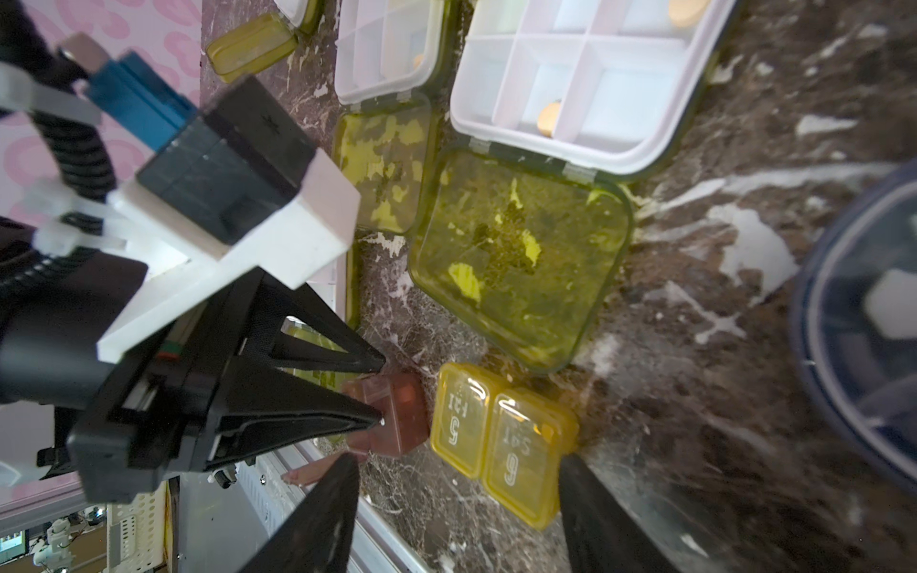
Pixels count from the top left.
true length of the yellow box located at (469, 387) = 4.2cm
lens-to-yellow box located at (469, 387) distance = 13.3cm
